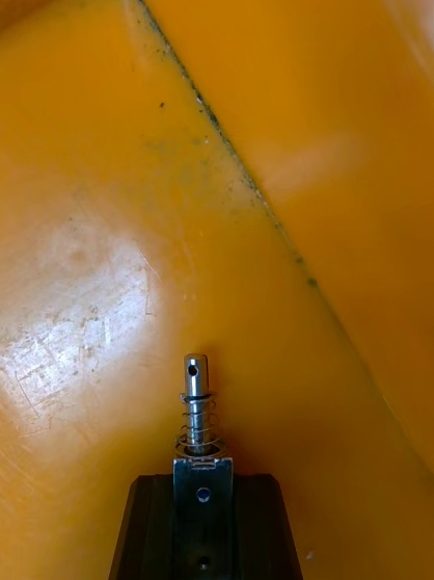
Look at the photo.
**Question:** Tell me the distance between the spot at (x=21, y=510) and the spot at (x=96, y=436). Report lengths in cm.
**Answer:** ~2.9 centimetres

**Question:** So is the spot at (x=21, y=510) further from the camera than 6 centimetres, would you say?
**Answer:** yes

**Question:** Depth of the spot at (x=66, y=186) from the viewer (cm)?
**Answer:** ~10.4 centimetres

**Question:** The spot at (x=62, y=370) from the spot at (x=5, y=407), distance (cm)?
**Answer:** ~1.8 centimetres

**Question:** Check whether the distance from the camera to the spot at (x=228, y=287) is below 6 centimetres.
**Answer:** no

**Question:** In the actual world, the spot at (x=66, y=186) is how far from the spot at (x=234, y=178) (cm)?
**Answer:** ~4.3 centimetres

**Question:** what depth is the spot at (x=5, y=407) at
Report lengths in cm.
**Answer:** ~10.4 centimetres

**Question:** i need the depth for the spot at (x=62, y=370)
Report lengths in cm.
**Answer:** ~10.5 centimetres

